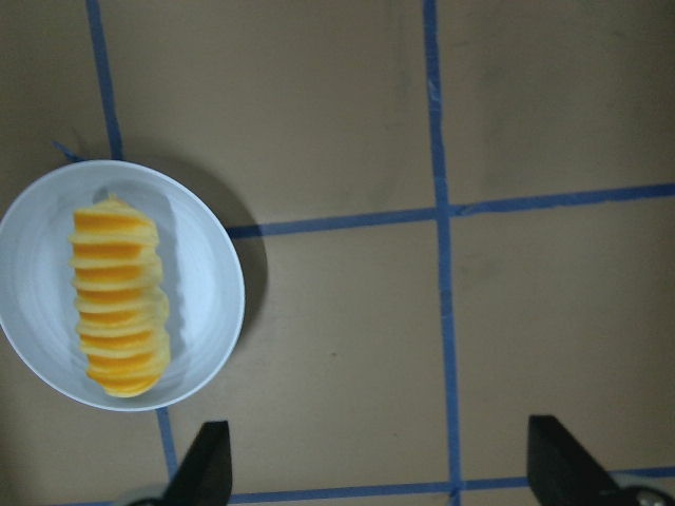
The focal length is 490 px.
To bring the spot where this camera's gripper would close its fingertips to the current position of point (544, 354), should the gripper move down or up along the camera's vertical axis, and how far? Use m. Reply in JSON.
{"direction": "down", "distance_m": 0.024}

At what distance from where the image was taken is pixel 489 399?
0.41 meters

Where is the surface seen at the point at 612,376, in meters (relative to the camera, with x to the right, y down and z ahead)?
(0.221, 0.101, 0.397)

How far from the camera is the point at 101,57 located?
365 mm

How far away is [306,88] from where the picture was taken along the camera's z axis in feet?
1.19

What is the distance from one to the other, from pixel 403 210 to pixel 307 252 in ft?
0.27

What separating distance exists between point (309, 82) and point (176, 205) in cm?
13.8

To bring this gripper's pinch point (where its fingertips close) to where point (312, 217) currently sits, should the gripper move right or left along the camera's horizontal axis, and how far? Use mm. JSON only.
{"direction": "left", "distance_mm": 33}

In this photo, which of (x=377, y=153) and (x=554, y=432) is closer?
(x=554, y=432)

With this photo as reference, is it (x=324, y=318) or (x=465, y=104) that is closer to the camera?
(x=465, y=104)

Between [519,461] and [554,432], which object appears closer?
[554,432]

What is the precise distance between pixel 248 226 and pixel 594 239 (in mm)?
267

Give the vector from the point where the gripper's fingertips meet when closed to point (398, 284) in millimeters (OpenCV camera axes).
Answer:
(35, -33, 229)

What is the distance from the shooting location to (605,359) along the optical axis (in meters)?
0.39

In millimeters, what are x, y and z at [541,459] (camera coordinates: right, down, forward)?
(56, 57, 135)

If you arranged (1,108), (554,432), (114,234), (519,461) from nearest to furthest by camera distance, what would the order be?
(554,432)
(114,234)
(1,108)
(519,461)

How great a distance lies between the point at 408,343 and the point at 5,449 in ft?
1.23

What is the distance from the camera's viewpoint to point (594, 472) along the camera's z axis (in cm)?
11.2

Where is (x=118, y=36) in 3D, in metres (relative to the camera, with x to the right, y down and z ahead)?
(-0.163, -0.160, 0.361)

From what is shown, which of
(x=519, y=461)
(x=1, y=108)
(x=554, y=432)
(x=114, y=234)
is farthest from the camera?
(x=519, y=461)

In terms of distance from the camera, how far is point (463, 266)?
38.4 centimetres

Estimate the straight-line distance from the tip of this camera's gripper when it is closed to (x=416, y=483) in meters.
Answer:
0.31

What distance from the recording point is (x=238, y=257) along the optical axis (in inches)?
15.45

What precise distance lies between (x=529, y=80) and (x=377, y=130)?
4.52 inches

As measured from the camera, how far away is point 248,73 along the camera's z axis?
0.36 metres

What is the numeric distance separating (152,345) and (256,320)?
8.1cm

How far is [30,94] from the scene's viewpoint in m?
0.37
